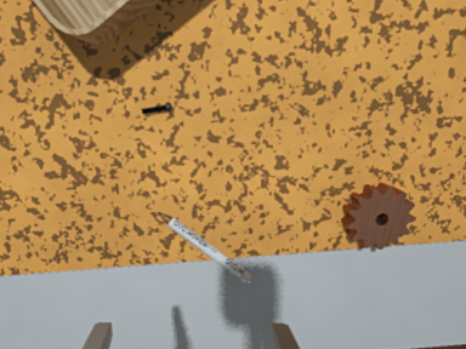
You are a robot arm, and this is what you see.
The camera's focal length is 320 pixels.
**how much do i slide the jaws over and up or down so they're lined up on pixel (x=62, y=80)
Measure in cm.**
left 8.9 / up 9.3

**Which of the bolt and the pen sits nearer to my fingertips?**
pen

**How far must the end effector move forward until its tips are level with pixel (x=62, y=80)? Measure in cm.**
12.8

